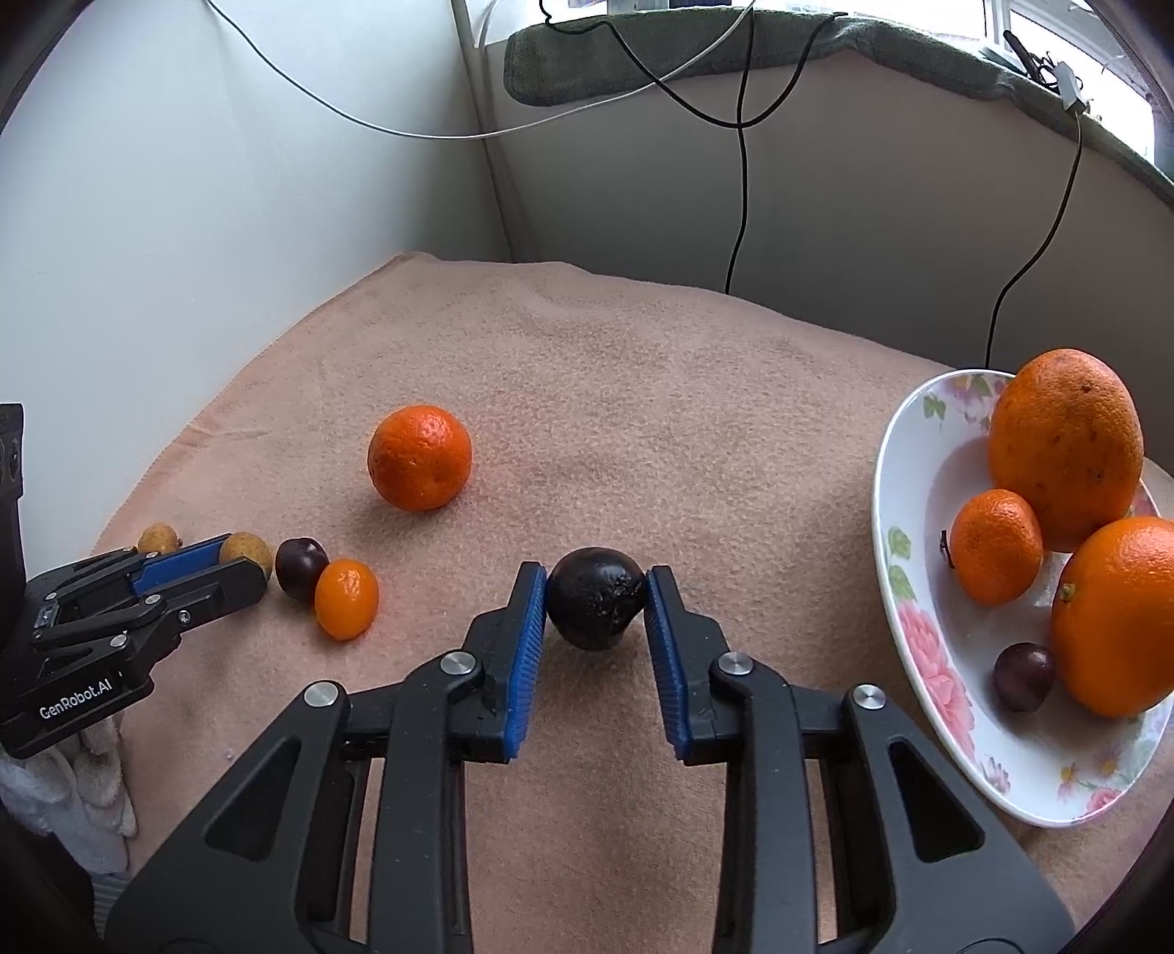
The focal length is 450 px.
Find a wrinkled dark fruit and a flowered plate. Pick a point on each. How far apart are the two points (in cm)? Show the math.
Wrinkled dark fruit: at (596, 610), depth ≈ 11.1 cm
Flowered plate: at (924, 587), depth ≈ 10.0 cm
Gap across the image ≈ 9.5 cm
Depth gap = 11.1 − 10.0 = 1.1 cm
Total distance = √(gap across the image² + depth gap²) = √(9.5² + 1.1²) = 9.6 cm
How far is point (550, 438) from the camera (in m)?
0.182
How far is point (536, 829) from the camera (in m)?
0.091
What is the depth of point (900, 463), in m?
0.119
